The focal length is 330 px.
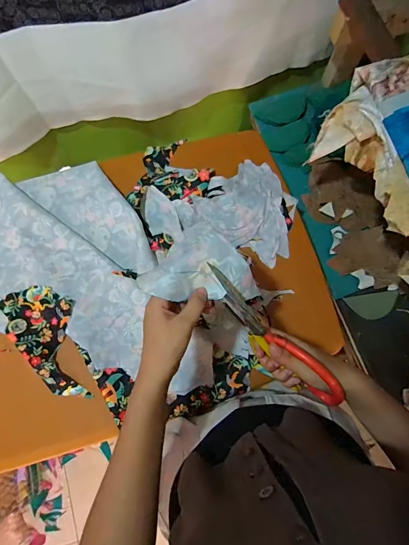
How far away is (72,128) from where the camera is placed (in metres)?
0.827

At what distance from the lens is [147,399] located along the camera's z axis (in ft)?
1.086

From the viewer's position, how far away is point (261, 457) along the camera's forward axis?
305mm

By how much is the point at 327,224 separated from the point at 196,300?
1.566ft

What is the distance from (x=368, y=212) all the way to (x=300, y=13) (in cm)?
41.8

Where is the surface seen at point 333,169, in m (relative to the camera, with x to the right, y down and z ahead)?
(0.280, -0.225, 0.713)

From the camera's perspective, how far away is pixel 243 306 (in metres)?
0.369

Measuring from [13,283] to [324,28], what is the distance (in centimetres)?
81.5

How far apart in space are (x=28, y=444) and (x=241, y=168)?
2.240 ft

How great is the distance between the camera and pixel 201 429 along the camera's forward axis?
494mm

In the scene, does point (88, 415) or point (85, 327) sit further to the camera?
point (88, 415)

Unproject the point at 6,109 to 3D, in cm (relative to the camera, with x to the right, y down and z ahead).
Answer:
(-39.4, -32.5, 65.1)

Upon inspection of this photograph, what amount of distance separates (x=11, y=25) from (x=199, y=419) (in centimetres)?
69.3

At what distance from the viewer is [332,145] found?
0.537m

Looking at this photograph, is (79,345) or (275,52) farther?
(275,52)

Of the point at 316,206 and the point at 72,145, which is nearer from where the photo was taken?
the point at 316,206

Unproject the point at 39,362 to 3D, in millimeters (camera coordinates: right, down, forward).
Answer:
(-265, 145, 526)

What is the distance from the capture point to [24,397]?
65.1 cm

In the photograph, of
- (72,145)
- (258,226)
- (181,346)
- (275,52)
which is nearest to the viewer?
(181,346)

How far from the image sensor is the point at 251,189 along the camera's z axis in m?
0.621

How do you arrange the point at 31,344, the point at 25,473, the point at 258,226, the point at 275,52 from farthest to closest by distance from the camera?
the point at 25,473 > the point at 275,52 > the point at 258,226 > the point at 31,344

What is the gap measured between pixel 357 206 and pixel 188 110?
49.2 centimetres

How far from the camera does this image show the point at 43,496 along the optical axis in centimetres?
109.2
